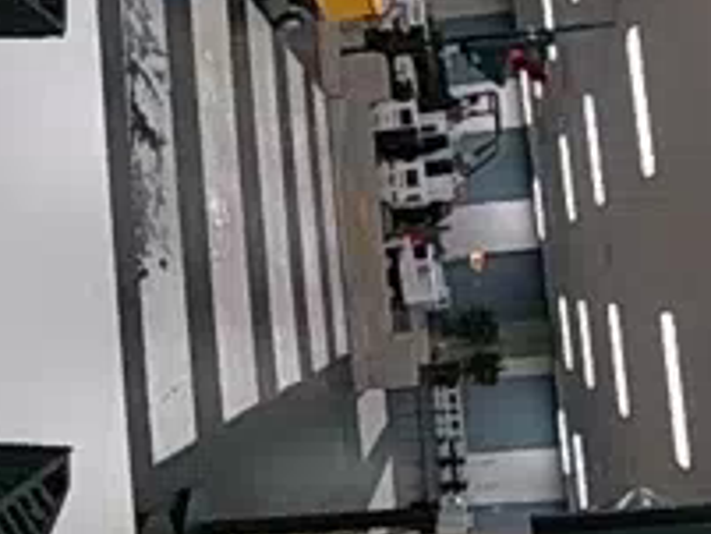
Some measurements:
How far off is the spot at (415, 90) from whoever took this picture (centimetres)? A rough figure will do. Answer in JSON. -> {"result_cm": 971}
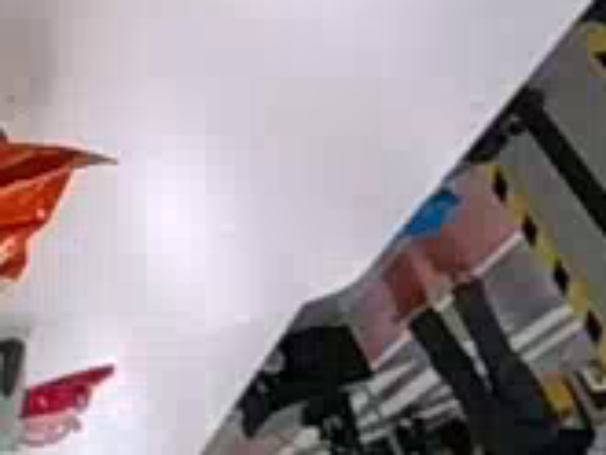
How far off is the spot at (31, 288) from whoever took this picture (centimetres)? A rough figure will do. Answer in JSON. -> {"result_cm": 55}
